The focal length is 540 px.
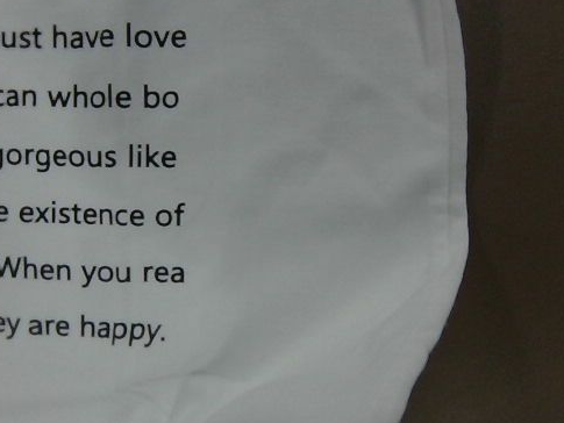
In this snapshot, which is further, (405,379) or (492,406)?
(492,406)

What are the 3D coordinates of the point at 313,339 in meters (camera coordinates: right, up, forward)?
(0.011, -0.046, 0.192)

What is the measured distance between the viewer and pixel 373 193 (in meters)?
0.197

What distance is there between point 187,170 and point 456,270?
10.4cm

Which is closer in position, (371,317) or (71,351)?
(371,317)

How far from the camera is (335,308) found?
19.3 centimetres

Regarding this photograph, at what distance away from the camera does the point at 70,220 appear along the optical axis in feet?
0.675

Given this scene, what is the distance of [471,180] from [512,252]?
0.031 metres

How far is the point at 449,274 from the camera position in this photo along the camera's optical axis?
19.1cm

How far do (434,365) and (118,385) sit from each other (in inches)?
4.81

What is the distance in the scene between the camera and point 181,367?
0.206 metres

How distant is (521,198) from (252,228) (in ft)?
0.328

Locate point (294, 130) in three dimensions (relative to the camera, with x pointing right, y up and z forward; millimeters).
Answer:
(5, 30, 198)

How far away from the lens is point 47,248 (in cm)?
20.7

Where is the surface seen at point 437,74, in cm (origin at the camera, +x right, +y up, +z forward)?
(5.6, 4.9, 19.3)

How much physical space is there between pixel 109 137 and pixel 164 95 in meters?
0.026

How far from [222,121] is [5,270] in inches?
4.05

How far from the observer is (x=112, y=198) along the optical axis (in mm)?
204

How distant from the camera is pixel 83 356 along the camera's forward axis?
21.0 centimetres

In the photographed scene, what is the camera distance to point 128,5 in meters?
0.198
